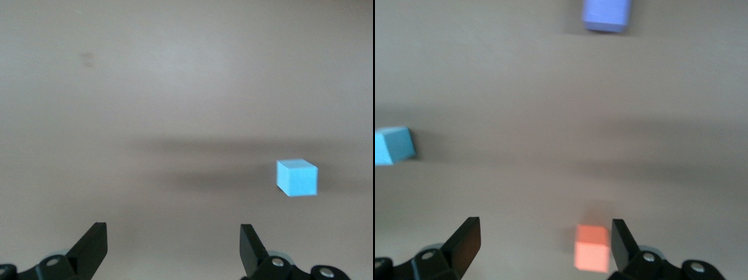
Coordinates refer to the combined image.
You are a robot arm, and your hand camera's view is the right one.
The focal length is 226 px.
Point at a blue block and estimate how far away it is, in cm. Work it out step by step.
Position in the image: (394, 145)
Edges: (395, 127), (395, 162)
Apparent span = 162 - 127 = 35 px
True span ~ 7.2 cm
Depth = focal length * true span / apparent span = 226 * 7.2 / 35 = 46.5 cm
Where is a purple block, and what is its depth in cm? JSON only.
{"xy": [606, 15], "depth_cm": 32.2}
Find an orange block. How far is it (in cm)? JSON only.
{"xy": [592, 248], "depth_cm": 43.8}
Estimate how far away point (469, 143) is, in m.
0.460
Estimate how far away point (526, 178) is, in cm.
47.0
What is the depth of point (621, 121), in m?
0.417
